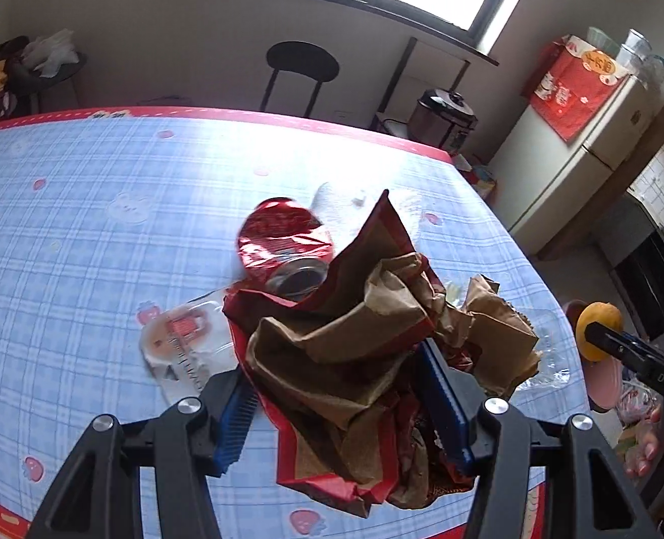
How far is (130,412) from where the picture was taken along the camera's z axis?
0.20m

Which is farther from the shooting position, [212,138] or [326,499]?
[212,138]

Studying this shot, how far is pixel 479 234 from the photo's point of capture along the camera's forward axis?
18.74 inches

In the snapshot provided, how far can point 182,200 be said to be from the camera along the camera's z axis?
0.35 meters

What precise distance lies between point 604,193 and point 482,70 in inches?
42.67

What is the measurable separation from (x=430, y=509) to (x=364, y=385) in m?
0.25

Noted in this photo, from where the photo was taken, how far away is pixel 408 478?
0.08 m

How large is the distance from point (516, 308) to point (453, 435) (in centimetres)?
40.4

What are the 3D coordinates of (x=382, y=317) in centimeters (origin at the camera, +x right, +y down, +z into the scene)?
(1.4, 1.4, 8.7)

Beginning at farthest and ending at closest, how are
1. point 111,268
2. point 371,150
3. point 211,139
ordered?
point 371,150 > point 211,139 > point 111,268

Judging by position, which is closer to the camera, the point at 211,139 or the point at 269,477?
the point at 269,477

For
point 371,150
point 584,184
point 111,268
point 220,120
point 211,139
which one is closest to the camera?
point 111,268

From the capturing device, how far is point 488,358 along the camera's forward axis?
0.12 m

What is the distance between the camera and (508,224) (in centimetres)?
157.8

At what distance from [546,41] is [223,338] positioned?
2.03 m

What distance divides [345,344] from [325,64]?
996 millimetres

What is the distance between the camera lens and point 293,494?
8.11 inches

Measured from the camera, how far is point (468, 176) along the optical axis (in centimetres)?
159.8

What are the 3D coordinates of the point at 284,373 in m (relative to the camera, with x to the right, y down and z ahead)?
(-0.014, 0.031, 0.089)

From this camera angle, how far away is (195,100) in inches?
43.47

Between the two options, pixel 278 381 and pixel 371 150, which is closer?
pixel 278 381

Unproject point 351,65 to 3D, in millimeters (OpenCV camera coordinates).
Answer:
(80, -906, 1165)

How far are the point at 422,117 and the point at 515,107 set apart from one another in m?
0.88
